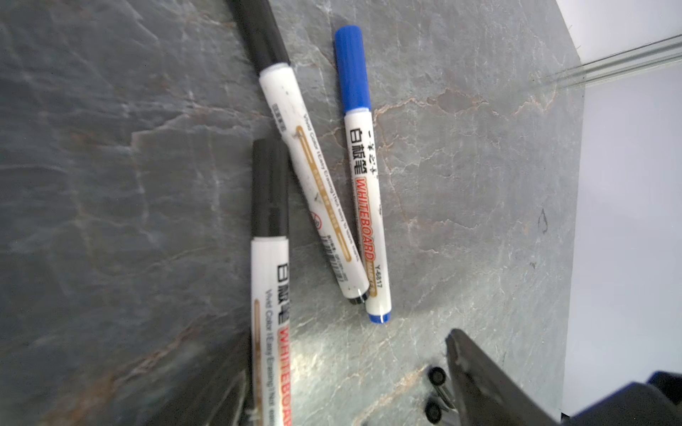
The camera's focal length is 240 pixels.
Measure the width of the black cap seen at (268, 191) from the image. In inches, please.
About 0.5 in, judging by the image.
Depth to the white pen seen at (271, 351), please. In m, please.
The camera is 0.088 m from the white pen seen at (271, 351).
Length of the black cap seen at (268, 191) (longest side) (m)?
Approximately 0.035 m.
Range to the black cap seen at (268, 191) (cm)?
9.0 cm from the camera.
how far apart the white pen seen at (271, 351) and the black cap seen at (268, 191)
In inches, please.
~2.2 in
